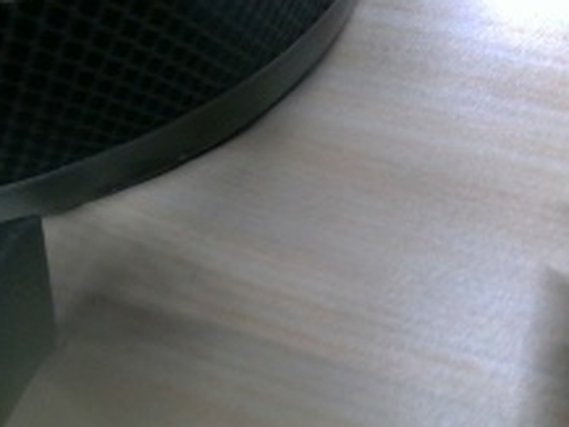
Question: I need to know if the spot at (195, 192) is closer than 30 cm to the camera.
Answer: Yes

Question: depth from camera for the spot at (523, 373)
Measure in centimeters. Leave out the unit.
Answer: 12

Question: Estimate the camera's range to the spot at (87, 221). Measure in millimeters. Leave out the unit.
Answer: 135

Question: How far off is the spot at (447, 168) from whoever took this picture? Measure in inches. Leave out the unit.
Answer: 5

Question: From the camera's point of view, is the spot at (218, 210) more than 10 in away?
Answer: No

